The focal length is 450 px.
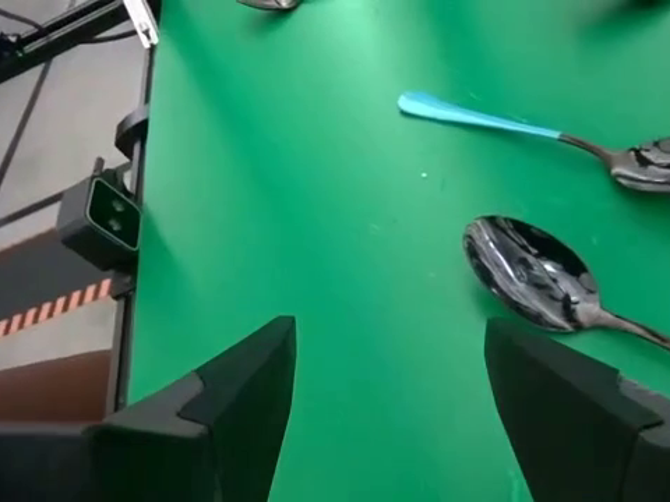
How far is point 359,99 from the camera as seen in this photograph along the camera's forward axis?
1.071ft

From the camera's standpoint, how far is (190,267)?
289mm

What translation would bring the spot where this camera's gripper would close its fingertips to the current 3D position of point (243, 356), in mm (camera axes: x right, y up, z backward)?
(-30, 1, 28)

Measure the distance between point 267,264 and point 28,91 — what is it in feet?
10.930

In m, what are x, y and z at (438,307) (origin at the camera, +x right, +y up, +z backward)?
(0.050, -0.027, -0.216)

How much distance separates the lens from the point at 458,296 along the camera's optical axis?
0.707 ft

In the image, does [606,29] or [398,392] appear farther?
[606,29]

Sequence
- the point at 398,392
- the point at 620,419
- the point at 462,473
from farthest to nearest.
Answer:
the point at 398,392
the point at 462,473
the point at 620,419

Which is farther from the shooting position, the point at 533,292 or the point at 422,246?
the point at 422,246

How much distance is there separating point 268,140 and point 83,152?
2.164 metres

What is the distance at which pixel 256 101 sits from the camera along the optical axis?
0.372 metres

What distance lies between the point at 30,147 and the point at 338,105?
262.9 centimetres

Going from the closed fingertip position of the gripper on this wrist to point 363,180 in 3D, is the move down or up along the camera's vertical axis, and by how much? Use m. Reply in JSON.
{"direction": "up", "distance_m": 0.063}

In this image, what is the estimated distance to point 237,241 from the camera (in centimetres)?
28.7

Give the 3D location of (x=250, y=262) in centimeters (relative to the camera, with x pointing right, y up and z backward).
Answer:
(-5.1, -0.7, -27.4)

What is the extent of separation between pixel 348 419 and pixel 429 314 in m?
0.061

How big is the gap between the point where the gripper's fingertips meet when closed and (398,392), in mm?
102

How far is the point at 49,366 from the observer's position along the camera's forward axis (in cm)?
59.5

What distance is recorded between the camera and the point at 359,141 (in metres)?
0.301

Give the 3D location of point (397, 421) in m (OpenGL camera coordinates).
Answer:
(0.027, -0.074, -0.193)

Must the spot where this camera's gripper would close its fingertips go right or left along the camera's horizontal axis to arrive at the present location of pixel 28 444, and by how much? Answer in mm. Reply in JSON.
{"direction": "left", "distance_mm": 37}

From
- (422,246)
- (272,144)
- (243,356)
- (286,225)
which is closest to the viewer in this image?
(243,356)

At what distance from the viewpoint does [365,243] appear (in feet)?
0.828

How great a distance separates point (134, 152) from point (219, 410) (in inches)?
15.70

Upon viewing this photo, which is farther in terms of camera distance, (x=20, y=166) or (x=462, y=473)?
(x=20, y=166)

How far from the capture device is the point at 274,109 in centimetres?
35.6

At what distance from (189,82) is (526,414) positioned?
430mm
